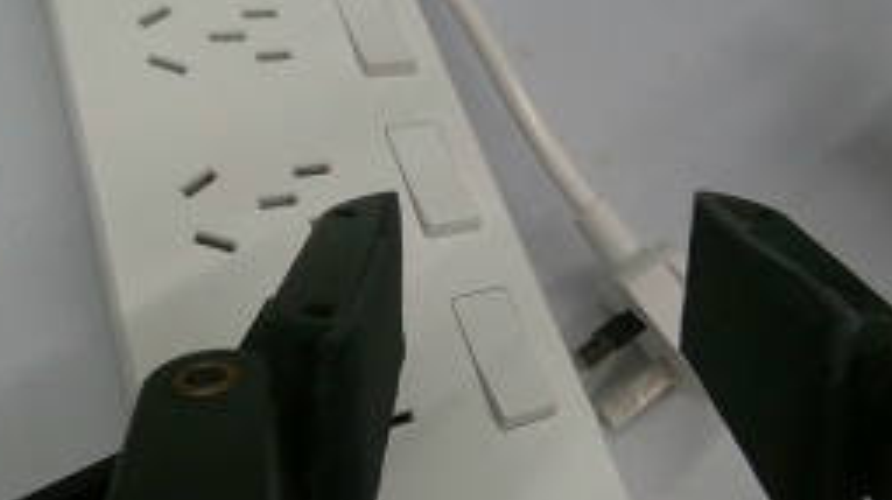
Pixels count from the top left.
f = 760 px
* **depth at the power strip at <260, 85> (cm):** 16.9
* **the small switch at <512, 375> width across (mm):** 13
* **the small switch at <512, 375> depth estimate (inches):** 6.1
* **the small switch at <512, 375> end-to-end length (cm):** 2.9
